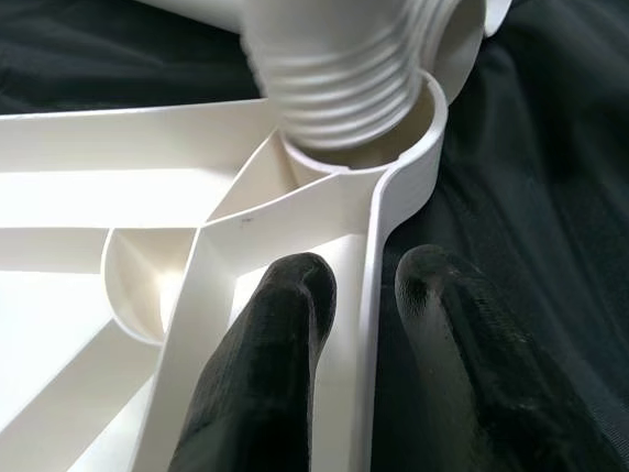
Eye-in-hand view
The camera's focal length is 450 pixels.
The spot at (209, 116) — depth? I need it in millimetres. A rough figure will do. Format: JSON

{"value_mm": 182}

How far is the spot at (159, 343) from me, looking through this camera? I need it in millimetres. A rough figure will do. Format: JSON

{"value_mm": 148}

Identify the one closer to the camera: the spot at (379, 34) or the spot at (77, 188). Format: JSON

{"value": "spot at (379, 34)"}

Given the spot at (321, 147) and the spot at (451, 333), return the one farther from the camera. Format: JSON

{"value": "spot at (321, 147)"}

